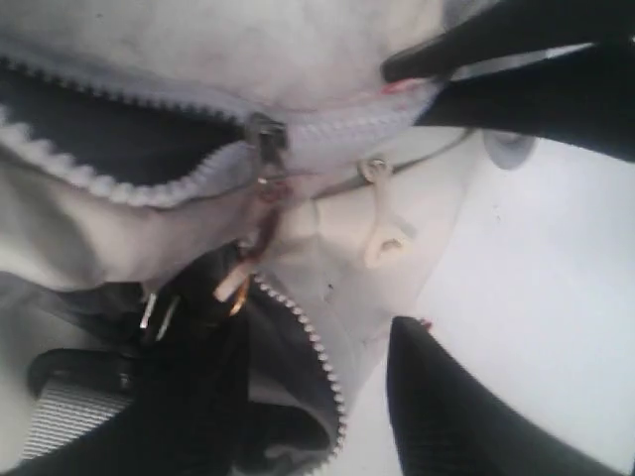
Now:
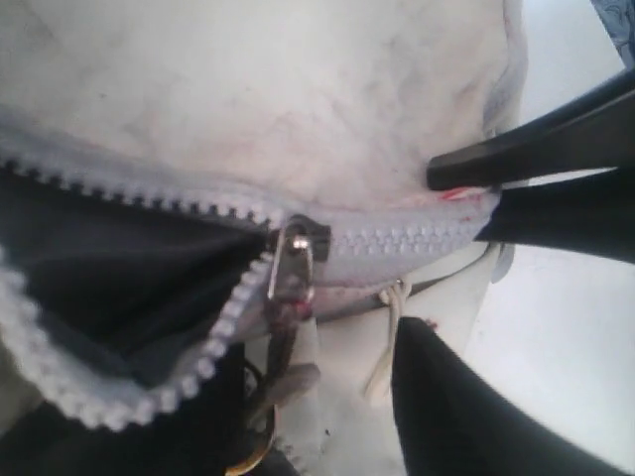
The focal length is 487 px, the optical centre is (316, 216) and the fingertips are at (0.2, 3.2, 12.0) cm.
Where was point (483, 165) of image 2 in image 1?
[422, 58]
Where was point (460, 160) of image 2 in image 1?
[406, 55]
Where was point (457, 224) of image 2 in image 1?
[393, 113]
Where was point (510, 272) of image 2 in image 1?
[531, 157]
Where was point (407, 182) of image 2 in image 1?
[367, 78]
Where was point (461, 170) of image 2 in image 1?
[405, 64]
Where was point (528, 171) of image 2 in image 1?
[458, 60]
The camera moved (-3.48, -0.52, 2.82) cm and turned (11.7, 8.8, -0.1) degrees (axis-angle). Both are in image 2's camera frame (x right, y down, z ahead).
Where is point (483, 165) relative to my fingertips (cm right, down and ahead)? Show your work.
Match in image 1: (422, 58)
Lens distortion: small
Corrected for the turn = (422, 58) rotated by (-11.7, -8.8, 0.1) degrees = (343, 165)
Disparity in x = 343 - 483 = -140 px
Pixels from centre = 343 - 316 = 27 px
Depth = (focal length * move right - pixels from centre * move ahead) / disparity = (487 * (-3.48) - 27 * 2.82) / (-140) = (-1694.76 - 76.14) / (-140) = -1770.9 / (-140) = 12.6 cm
Right of the camera = (x - centre x) * depth / focal length = (483 - 316) * 12.6 / 487 = 4.3 cm
Down from the camera = (y - centre y) * depth / focal length = (165 - 216) * 12.6 / 487 = -1.3 cm
From the fingertips = (right, down, depth) - fingertips = (4.3, -1.3, 12.6) - (0.2, 3.2, 12.0) = (4.1, -4.5, 0.6) cm
If I closed now, would that point be between the fingertips? no
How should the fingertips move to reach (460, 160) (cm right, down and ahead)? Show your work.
Match in image 1: (406, 55)
Lens distortion: small
Corrected for the turn = (406, 55) rotated by (-11.7, -8.8, 0.1) degrees = (328, 162)
Disparity in x = 328 - 460 = -132 px
Pixels from centre = 328 - 316 = 12 px
Depth = (focal length * move right - pixels from centre * move ahead) / disparity = (487 * (-3.48) - 12 * 2.82) / (-132) = (-1694.76 - 33.84) / (-132) = -1728.6 / (-132) = 13.1 cm
Right of the camera = (x - centre x) * depth / focal length = (460 - 316) * 13.1 / 487 = 3.9 cm
Down from the camera = (y - centre y) * depth / focal length = (160 - 216) * 13.1 / 487 = -1.5 cm
From the fingertips = (right, down, depth) - fingertips = (3.9, -1.5, 13.1) - (0.2, 3.2, 12.0) = (3.7, -4.7, 1.1) cm
If I closed now, would that point be between the fingertips? no
